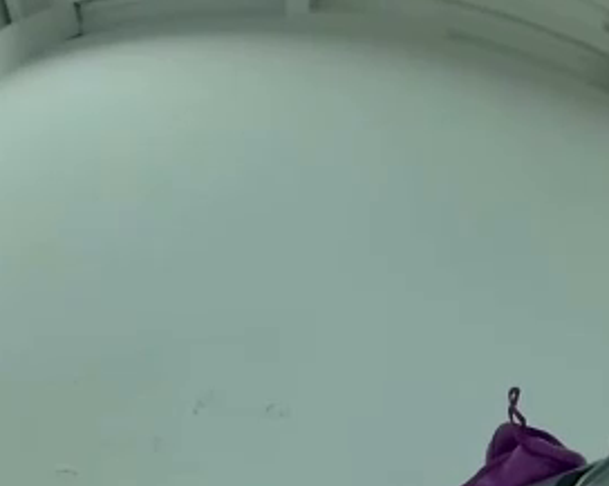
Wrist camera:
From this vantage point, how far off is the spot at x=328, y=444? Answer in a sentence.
It's about 0.271 m away.
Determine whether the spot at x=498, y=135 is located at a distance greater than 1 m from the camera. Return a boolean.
False
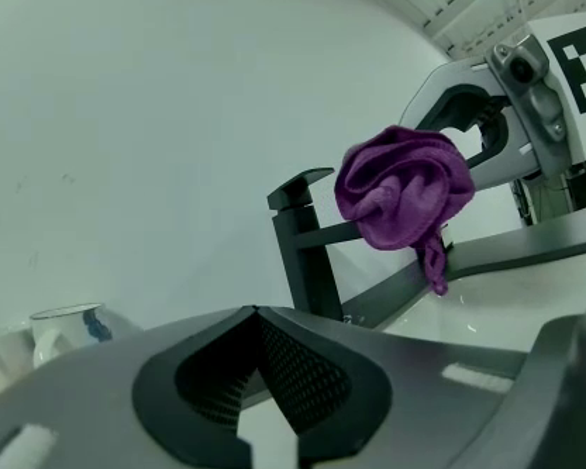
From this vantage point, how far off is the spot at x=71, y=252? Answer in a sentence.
It's about 0.166 m away.
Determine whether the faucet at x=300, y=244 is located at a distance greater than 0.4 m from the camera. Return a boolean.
False
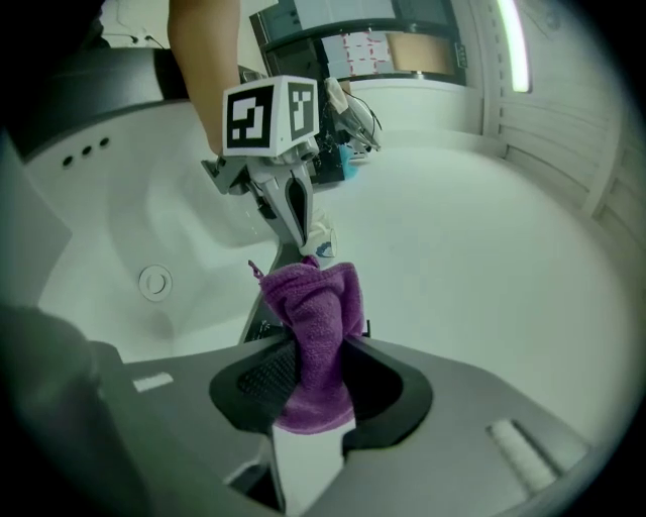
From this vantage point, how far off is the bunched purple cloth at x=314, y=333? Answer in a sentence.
It's about 0.087 m away.
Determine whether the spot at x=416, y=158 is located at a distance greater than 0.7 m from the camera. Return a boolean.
True
